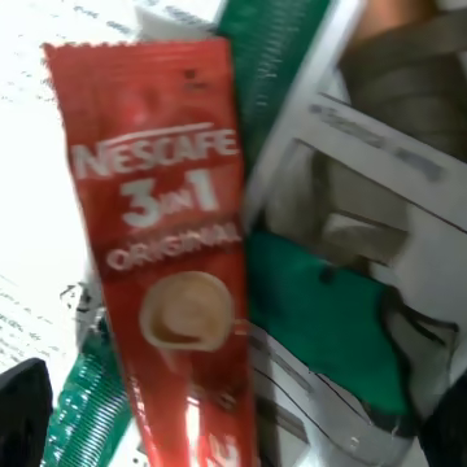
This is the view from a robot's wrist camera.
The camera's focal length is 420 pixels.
(1) Work out how the tool tip must move in its own frame to touch the red packet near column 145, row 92. [cm] Round it. Number only. Use signs: + is right and up and forward.
Solution: [-1, 6, 1]
